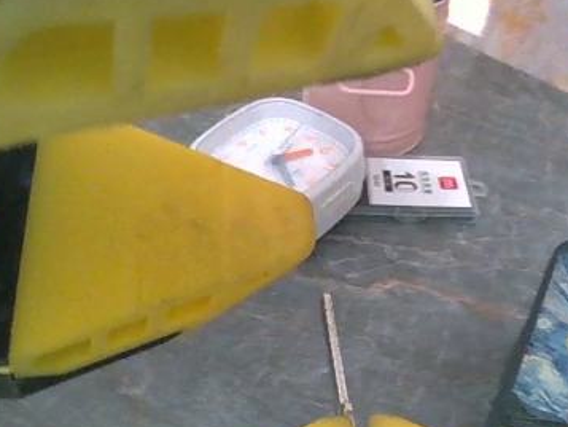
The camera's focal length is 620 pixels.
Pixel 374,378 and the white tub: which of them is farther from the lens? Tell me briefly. There isn't a white tub in this view.
Tell me if the white printed tag is nearer to the camera than 30 centimetres. no
